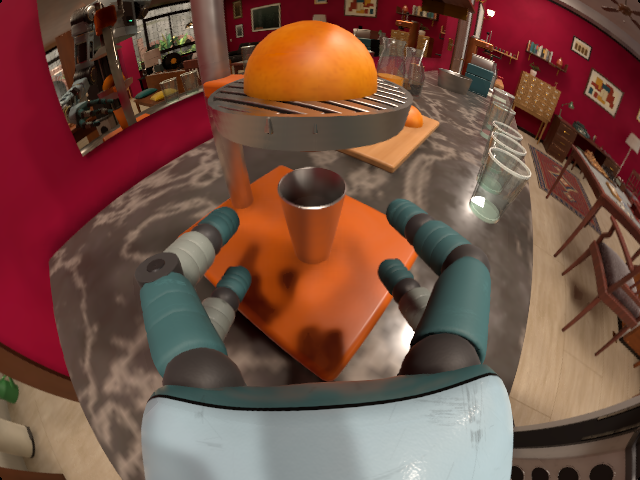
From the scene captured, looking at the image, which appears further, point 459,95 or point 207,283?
point 459,95

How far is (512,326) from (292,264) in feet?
0.794

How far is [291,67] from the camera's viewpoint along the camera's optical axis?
3.27 inches

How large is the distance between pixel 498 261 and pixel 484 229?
5.4cm

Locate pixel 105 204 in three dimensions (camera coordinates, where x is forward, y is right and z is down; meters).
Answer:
(0.312, -0.393, -0.065)

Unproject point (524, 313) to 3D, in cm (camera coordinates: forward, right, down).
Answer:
(19.3, 23.2, 8.3)

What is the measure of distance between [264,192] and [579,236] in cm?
317.5

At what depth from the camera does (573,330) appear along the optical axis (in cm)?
92.7

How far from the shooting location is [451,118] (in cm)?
55.9

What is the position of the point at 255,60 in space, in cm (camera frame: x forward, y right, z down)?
(8.9, -3.1, -8.5)

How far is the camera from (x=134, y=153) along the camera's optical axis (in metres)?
0.322

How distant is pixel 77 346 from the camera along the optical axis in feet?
0.498

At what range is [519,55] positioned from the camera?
2.478 m

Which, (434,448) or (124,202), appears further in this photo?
(124,202)

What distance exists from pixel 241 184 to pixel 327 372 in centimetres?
19.6

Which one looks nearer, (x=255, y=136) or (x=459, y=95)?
(x=255, y=136)

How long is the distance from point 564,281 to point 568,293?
0.113 metres

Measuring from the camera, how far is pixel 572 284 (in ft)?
3.824

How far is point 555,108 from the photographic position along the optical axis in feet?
8.498

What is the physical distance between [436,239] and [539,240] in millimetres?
2318

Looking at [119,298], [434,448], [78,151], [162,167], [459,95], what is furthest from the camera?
[459,95]

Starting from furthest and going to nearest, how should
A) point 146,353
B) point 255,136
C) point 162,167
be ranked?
point 162,167 > point 146,353 > point 255,136

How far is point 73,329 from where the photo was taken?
16.3 cm
